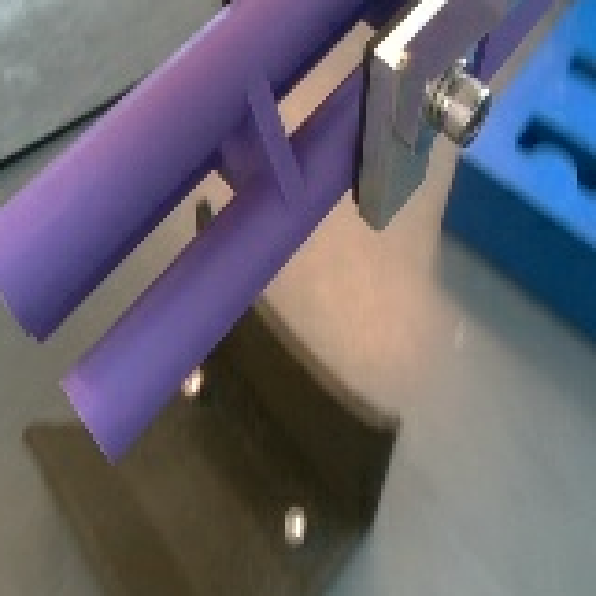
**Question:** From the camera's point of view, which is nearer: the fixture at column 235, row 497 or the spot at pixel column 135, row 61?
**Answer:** the fixture at column 235, row 497

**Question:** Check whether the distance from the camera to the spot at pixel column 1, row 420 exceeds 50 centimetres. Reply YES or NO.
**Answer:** NO

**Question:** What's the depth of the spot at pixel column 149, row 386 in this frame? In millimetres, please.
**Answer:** about 105 millimetres

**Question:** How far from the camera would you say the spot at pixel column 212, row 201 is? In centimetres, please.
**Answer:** about 37.6 centimetres

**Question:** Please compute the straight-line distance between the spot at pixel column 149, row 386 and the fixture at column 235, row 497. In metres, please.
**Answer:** about 0.181 metres

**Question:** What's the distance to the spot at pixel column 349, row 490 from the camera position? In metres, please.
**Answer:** about 0.271 metres

